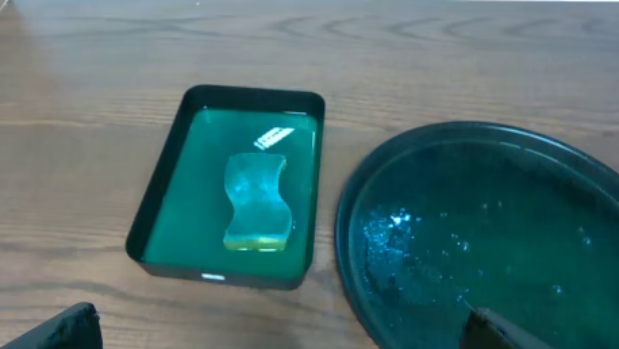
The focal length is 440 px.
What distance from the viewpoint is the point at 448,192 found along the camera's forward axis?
528 mm

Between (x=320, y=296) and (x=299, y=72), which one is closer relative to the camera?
(x=320, y=296)

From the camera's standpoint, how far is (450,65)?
2.278ft

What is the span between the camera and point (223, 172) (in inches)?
21.10

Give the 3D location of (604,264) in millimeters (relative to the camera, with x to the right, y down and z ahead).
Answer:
(306, 94, 473)

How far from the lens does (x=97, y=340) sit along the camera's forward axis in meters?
0.09

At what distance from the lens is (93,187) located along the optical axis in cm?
52.0

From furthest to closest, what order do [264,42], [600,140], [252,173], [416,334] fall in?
[264,42] > [600,140] > [252,173] > [416,334]

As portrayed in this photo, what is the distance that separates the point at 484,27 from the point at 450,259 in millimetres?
471

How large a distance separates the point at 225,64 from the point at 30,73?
0.31 m

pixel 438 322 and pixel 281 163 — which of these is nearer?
pixel 438 322

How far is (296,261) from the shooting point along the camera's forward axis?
46.1 cm

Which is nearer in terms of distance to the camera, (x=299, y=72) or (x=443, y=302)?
(x=443, y=302)

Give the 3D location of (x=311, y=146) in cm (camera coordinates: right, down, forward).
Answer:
(0.1, -3.6, 56.8)

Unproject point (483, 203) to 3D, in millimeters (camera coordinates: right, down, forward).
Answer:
(199, 34, 520)

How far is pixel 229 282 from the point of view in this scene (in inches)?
17.51

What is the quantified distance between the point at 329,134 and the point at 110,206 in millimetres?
289

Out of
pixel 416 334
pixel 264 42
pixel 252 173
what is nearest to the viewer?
pixel 416 334

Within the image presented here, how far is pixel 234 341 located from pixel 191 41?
0.51m

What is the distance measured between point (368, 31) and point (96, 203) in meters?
0.51

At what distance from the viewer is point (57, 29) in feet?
2.42

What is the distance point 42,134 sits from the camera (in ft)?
1.88
